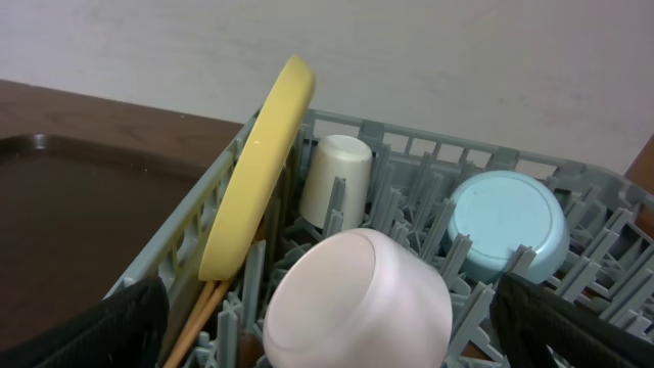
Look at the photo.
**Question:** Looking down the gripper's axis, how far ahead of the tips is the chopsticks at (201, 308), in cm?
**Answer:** 11.1 cm

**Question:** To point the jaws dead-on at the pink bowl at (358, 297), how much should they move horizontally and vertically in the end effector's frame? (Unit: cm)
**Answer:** right by 1.7 cm and down by 5.3 cm

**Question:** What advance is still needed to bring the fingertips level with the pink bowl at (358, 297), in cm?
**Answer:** 5.8 cm

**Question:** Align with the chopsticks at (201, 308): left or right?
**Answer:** left

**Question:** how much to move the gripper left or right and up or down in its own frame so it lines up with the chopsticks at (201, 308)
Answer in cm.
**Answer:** left by 9.1 cm and down by 11.5 cm

